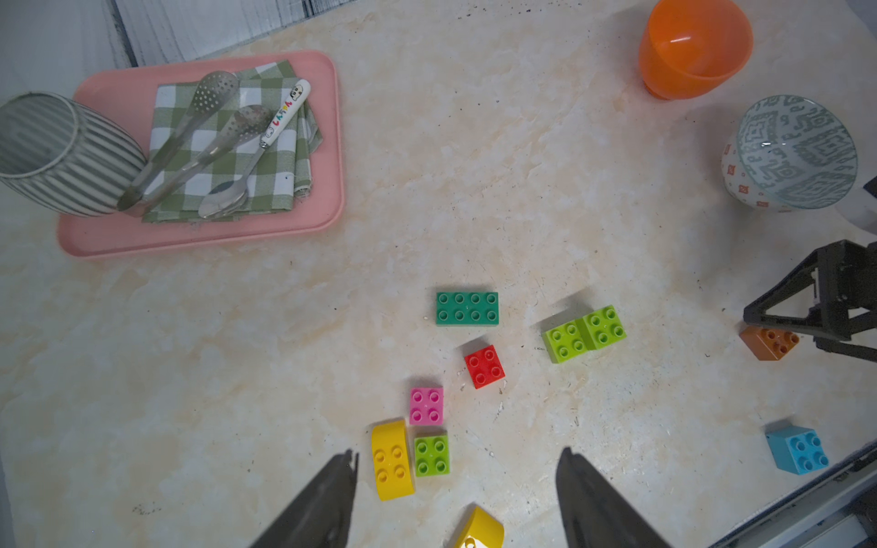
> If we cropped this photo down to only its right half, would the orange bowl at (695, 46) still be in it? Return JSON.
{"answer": "yes"}
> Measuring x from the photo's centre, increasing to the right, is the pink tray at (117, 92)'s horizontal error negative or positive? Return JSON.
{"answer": "negative"}
